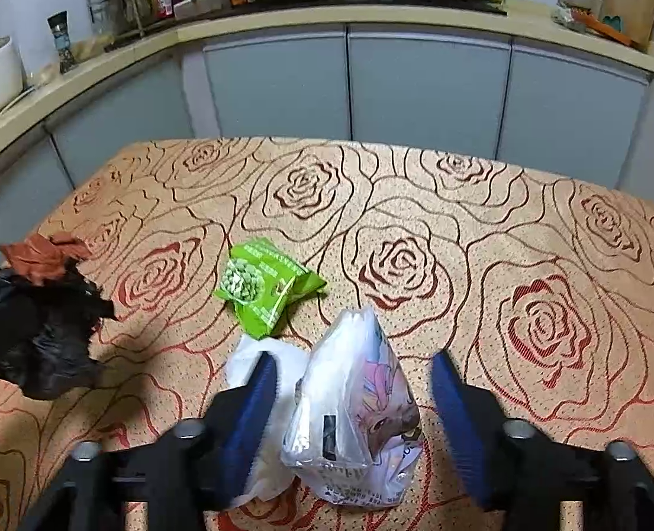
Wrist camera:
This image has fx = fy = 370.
Of the spot at pixel <425, 217> and the spot at pixel <543, 449>, which sits deeper in the scene?
1: the spot at pixel <543, 449> 2: the spot at pixel <425, 217>
Answer: 2
The spot at pixel <184, 151> is how far from the camera?
1: 30 inches 2: 15 inches 3: 21 inches
Answer: 2
how far apart the spot at pixel <543, 449> and the spot at pixel <541, 242>
1: 5 inches 2: 2 inches 3: 8 inches 4: 3 inches
Answer: 3
Where along the depth axis is the spot at pixel <226, 115>, counting from the camera?
1: 21 inches 2: 35 inches
Answer: 2
Under 6 inches from the camera, the spot at pixel <541, 242>?
1: Yes 2: No
Answer: 2
